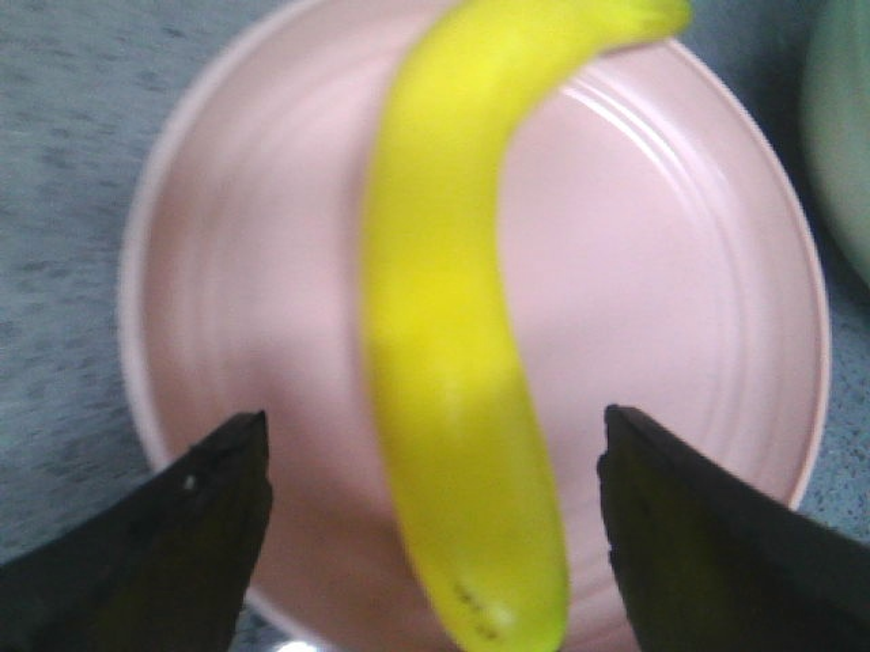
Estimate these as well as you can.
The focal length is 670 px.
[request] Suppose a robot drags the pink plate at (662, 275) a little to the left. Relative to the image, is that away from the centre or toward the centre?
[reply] toward the centre
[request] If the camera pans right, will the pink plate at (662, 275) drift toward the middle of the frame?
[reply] yes
